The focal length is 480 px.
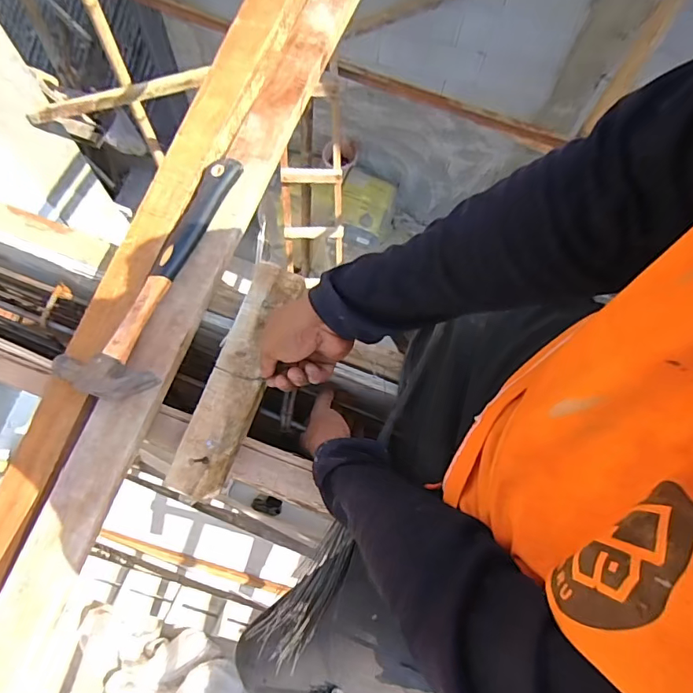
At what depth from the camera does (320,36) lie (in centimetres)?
74.8

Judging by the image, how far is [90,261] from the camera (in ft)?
2.13

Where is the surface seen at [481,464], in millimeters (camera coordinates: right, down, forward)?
(115, 106, 420)

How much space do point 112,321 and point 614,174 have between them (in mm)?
511

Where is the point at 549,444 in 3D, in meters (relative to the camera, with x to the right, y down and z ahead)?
(0.130, 0.067, 0.319)

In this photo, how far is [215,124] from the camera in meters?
0.65

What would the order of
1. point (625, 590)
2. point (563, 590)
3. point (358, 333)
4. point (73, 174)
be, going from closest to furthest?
1. point (625, 590)
2. point (563, 590)
3. point (358, 333)
4. point (73, 174)

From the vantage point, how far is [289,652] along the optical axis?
19.45 inches

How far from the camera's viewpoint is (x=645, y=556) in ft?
0.65

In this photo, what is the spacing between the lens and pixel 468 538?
0.35 meters

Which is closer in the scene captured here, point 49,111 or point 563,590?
point 563,590

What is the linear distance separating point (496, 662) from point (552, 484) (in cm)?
12.2

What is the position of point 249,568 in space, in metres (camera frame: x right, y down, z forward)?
(-0.493, 1.128, 2.250)

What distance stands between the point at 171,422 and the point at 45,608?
9.68 inches

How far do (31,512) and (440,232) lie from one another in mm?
525

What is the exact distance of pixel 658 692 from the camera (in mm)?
162

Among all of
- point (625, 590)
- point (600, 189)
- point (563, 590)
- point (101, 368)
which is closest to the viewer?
point (625, 590)

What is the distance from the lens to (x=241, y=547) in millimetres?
2300

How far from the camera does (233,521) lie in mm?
2461

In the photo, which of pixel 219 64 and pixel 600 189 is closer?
pixel 600 189

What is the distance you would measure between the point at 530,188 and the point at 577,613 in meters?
0.28

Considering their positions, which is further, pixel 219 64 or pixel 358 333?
pixel 219 64

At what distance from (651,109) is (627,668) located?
314 mm
